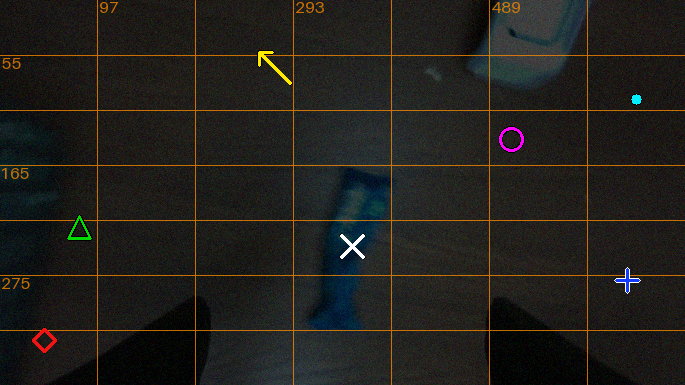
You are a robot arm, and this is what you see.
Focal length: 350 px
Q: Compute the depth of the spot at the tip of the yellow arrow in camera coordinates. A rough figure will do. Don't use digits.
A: Four hundred one millimetres.
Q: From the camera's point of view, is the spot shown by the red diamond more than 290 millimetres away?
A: Yes.
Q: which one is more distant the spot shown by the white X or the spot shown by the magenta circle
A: The spot shown by the magenta circle.
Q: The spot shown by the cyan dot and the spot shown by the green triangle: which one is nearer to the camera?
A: The spot shown by the green triangle.
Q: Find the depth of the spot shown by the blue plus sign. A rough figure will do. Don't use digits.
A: Four hundred seventy-four millimetres.
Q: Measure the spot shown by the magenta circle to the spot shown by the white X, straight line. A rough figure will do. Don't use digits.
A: Two hundred fifty-one millimetres.
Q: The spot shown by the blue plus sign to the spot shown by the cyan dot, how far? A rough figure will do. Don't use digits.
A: Two hundred fifty millimetres.
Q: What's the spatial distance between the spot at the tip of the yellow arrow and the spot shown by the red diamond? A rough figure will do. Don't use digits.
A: Three hundred ninety-two millimetres.
